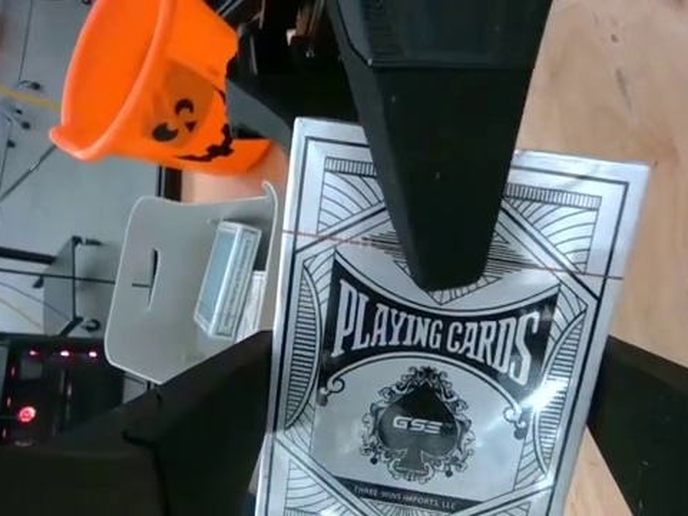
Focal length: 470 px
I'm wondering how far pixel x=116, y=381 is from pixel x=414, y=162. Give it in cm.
257.2 centimeters
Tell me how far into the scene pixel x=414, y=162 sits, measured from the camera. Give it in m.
0.070 meters
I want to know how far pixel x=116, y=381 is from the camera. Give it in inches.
90.9 inches
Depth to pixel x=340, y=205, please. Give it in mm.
87 millimeters
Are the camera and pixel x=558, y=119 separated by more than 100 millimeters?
yes
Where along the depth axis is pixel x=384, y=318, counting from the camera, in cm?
8.9 centimeters
